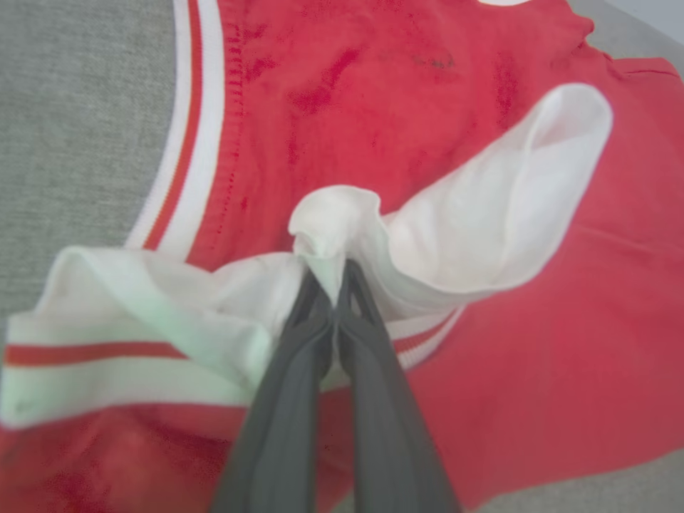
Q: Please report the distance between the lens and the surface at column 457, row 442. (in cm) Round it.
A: Roughly 11 cm.
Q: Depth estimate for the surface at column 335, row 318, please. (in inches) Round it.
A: 3 in.
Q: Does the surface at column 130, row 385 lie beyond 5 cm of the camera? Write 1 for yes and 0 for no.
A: 1
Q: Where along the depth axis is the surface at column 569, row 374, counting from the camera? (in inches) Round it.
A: Estimated at 5 in.
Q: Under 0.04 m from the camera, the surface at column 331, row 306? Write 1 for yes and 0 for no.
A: 0
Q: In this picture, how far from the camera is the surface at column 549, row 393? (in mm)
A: Somewhere near 125 mm.
